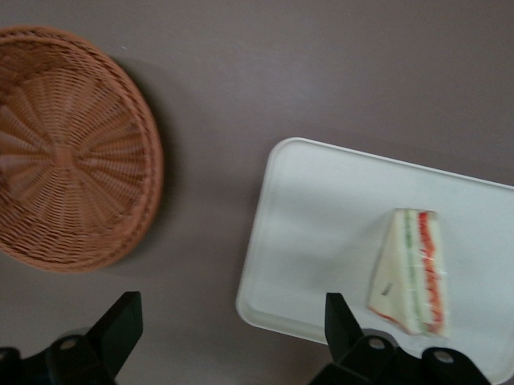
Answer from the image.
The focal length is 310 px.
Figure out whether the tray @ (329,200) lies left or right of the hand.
Right
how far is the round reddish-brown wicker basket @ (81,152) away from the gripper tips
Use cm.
About 34.4cm
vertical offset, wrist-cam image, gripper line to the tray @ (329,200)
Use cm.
Up by 0.8cm
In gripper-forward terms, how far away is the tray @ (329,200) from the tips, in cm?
About 23.6cm
